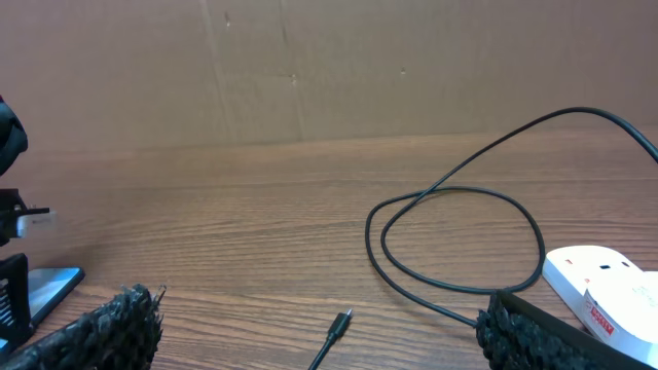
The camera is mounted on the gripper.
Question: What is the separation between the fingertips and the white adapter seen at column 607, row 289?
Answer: ~0.257 m

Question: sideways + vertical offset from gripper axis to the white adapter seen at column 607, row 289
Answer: right by 0.206 m / down by 0.100 m

